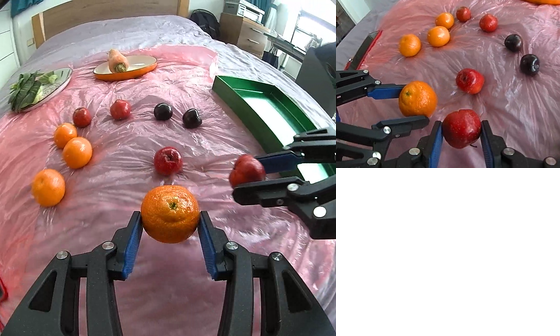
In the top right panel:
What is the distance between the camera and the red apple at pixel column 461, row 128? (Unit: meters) 0.103 m
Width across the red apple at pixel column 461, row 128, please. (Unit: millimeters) 31 mm
